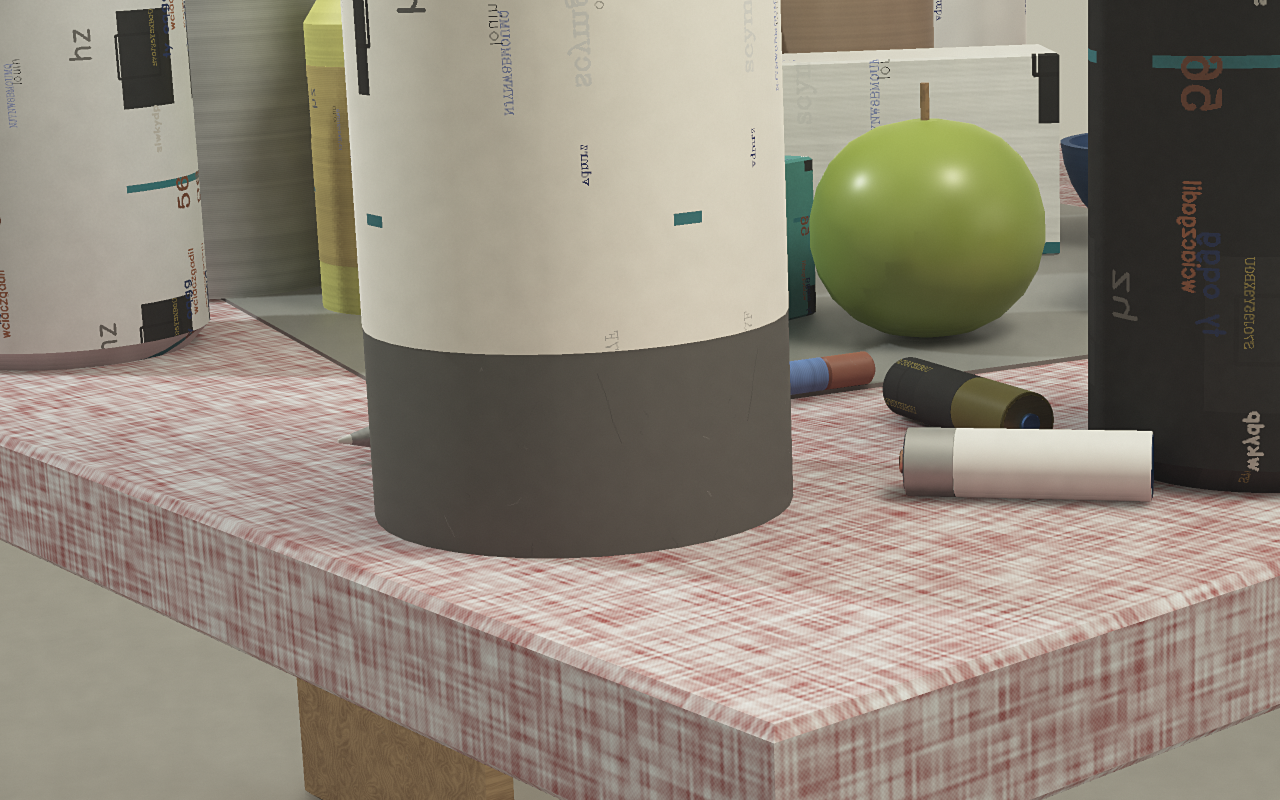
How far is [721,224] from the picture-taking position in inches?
17.44

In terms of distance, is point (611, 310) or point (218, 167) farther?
point (218, 167)

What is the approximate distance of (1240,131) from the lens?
452mm

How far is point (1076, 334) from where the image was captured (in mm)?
641

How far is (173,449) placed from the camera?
551mm

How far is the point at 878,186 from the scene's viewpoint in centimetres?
61.7

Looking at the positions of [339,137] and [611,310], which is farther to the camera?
[339,137]

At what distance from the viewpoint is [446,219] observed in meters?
0.44

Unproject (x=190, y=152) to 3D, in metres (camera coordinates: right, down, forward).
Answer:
(-0.131, -0.072, 0.673)

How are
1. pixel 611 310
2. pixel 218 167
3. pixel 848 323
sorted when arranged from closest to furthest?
pixel 611 310
pixel 848 323
pixel 218 167

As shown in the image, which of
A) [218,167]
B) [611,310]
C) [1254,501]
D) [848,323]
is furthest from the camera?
[218,167]

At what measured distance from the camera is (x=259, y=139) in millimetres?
755

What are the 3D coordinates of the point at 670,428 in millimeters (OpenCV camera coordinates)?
(6, 5, 444)

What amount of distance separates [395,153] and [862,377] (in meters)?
0.18

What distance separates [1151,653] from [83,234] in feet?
1.17

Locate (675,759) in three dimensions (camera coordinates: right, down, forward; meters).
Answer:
(0.006, 0.057, 0.369)

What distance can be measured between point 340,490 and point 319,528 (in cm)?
3.1

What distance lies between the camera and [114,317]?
25.69 inches

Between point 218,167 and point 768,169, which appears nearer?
point 768,169

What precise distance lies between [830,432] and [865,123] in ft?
0.84

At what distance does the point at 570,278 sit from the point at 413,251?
33 mm

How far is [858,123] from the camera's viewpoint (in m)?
0.77

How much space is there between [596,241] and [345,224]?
29.6cm
